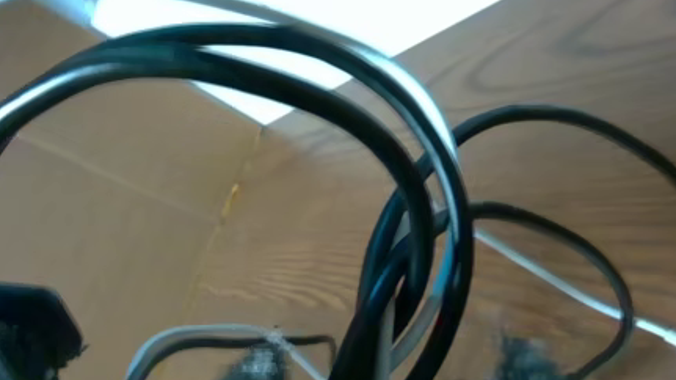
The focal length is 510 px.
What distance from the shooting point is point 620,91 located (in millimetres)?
353

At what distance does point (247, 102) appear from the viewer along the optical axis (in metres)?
0.99

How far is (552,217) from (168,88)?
2.589 ft

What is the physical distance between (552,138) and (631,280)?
138 millimetres

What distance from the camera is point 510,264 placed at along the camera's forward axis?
0.37 meters

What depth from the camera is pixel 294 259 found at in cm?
66.2

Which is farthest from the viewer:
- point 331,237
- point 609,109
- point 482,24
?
point 331,237

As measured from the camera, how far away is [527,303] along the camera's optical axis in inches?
13.29

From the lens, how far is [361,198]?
1.951ft

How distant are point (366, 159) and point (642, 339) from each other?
15.89 inches

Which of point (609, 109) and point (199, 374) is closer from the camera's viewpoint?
point (609, 109)

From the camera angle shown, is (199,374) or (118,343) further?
(118,343)

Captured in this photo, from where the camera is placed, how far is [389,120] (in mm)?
627

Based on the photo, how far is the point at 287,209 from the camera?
2.484 ft

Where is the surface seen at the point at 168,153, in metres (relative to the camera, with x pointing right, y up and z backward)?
(-0.304, 0.066, -0.950)

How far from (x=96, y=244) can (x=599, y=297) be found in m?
0.81

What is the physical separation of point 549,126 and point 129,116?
2.464 feet

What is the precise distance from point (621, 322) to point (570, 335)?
1.35 inches

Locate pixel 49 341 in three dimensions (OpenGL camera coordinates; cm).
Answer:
(-5.9, -3.1, -10.8)

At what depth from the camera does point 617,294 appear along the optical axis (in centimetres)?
28.8

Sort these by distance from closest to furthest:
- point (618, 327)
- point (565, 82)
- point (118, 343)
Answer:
point (618, 327) → point (565, 82) → point (118, 343)

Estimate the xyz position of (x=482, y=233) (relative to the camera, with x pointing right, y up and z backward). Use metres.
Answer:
(0.116, -0.035, -0.400)

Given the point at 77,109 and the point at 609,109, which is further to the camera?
the point at 77,109
